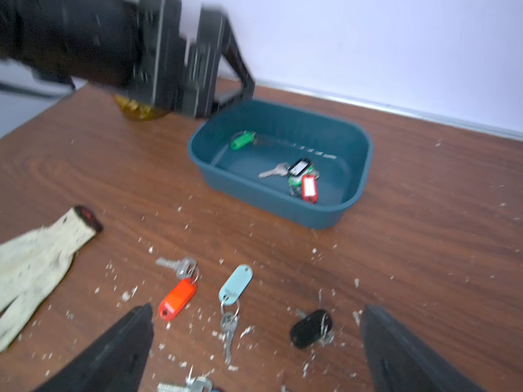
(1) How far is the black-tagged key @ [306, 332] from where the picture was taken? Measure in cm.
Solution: 24.2 cm.
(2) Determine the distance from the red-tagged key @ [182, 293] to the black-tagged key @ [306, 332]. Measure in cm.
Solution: 14.6 cm.
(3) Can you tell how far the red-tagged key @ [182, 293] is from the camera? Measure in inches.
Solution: 10.7 in.
